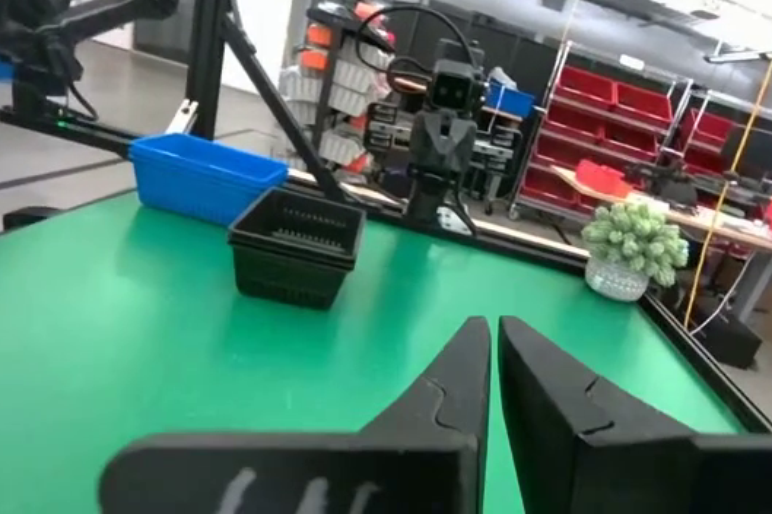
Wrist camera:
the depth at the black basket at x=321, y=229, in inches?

21.6

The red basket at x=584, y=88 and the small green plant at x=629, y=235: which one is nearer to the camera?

small green plant

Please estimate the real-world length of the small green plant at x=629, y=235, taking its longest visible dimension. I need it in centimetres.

13.6

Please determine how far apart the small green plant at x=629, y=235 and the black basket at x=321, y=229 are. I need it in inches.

16.1

